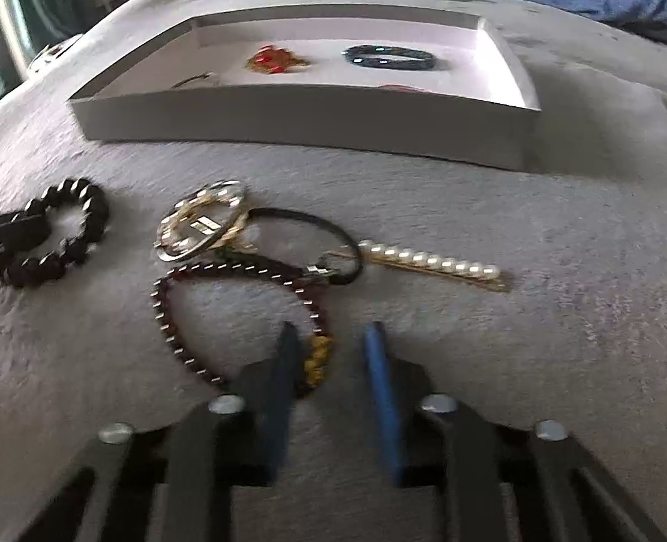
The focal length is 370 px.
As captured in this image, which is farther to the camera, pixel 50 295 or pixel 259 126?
pixel 259 126

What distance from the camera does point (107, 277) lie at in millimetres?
141

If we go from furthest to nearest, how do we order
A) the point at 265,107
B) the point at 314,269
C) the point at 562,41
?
the point at 562,41 → the point at 265,107 → the point at 314,269

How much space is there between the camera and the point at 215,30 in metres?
0.302

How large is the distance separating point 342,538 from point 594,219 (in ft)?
0.564

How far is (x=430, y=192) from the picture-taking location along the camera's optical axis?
0.163 meters

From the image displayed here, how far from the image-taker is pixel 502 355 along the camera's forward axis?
0.113m

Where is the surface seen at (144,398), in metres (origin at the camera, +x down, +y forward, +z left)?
(0.044, 0.108, 0.063)

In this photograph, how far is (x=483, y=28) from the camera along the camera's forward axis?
9.90 inches

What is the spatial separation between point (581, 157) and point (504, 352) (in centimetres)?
14.7

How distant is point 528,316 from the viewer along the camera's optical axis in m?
0.122

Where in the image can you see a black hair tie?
(318, 223)

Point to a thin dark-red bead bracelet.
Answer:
[167, 316]

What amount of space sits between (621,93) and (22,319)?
48.7 cm

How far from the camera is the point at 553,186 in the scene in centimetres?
16.3

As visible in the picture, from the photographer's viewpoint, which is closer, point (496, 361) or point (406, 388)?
point (406, 388)

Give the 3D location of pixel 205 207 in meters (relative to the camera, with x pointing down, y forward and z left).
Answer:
(-0.029, 0.163, 0.060)

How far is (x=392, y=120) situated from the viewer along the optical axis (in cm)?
16.4

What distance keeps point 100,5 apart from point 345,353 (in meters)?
2.328

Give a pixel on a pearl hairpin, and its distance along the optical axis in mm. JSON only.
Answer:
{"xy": [436, 264], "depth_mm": 135}
